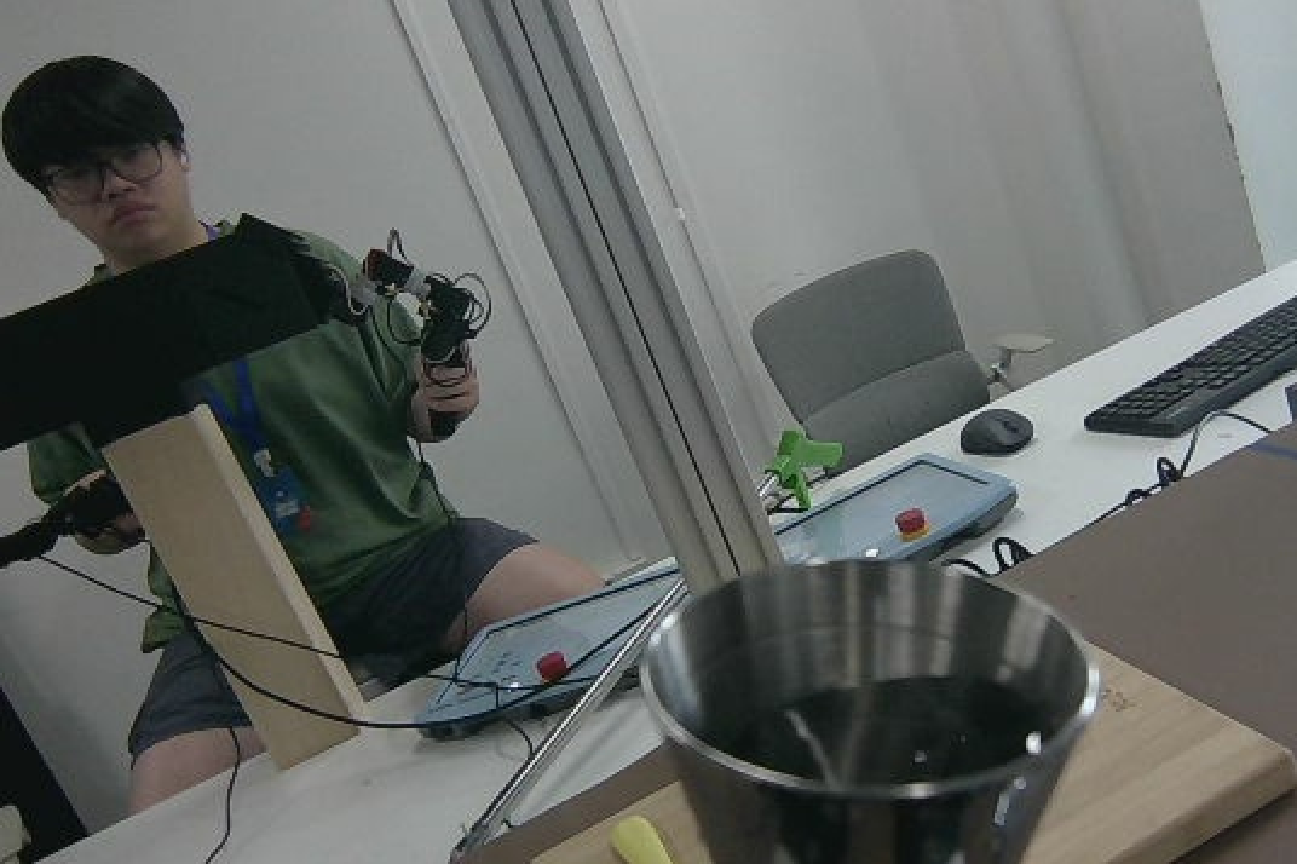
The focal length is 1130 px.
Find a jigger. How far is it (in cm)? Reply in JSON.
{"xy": [874, 720], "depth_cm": 18.0}
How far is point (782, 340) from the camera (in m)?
2.333
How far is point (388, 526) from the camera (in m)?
1.618
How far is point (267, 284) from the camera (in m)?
1.167
